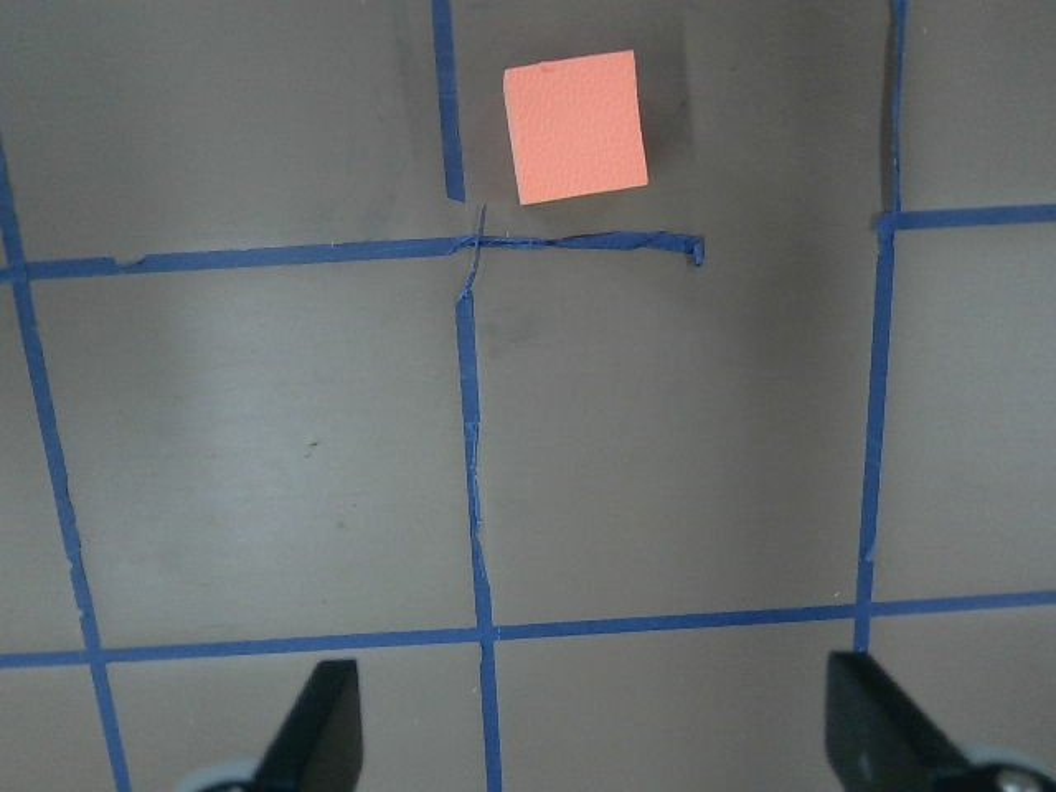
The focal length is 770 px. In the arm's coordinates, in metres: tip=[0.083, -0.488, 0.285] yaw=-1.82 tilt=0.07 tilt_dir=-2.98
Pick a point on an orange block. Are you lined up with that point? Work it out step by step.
Orange block: at (573, 119)
Going straight down, the gripper lands at: (542, 416)
Error right in the picture: about 0.014 m
Error up in the picture: about 0.151 m
Picture right, in the arm's axes = (cos(yaw), sin(yaw)) = (cos(-1.82), sin(-1.82)) = (-0.247, -0.969)
Picture up, in the arm's axes = (-sin(yaw), cos(yaw)) = (0.969, -0.247)
Move = error right * picture right + error up * picture up = 0.014 * (-0.247, -0.969) + 0.151 * (0.969, -0.247) = (0.143, -0.051) m
New position = tip + move = (0.083, -0.488) + (0.143, -0.051) = (0.226, -0.539) m
Length of the move = sqrt(0.143^2 + (-0.051)^2) = 0.152 m
Lined up (within 0.02 m)? 0.152 >= 0.02, so no
